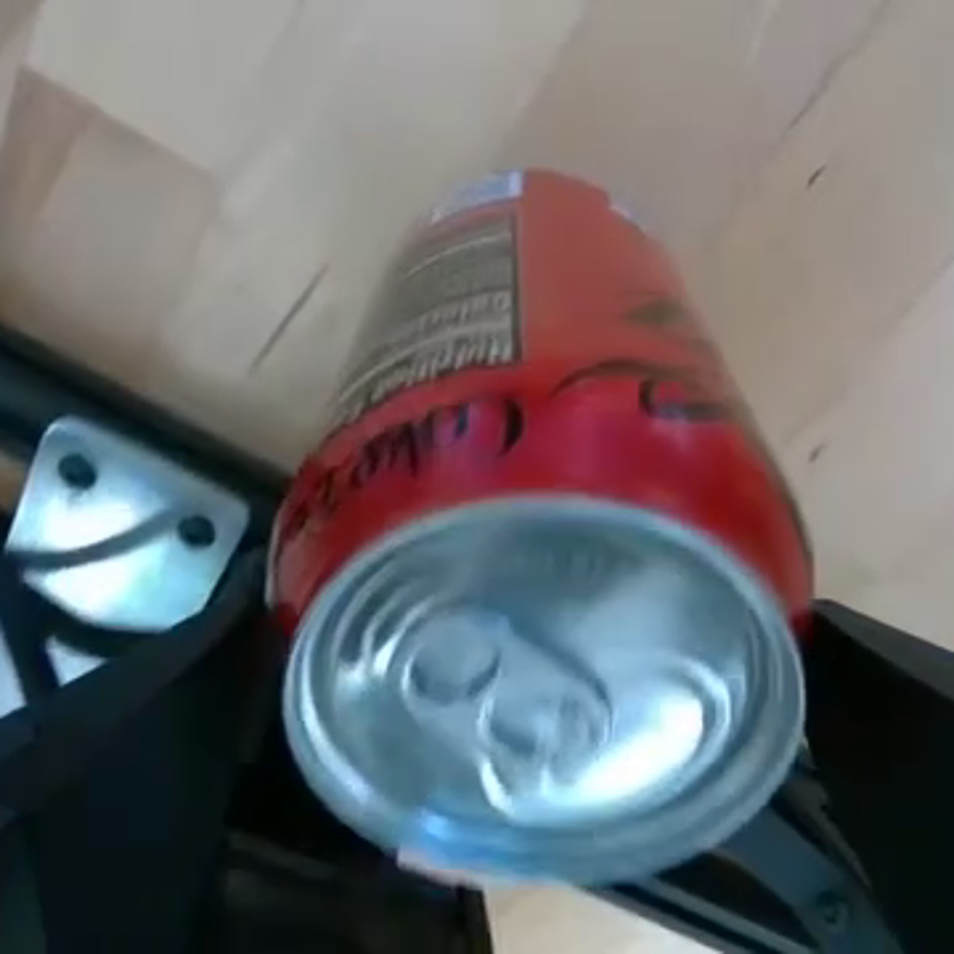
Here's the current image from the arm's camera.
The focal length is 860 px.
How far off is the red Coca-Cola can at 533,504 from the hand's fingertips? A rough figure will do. ~0.04 m
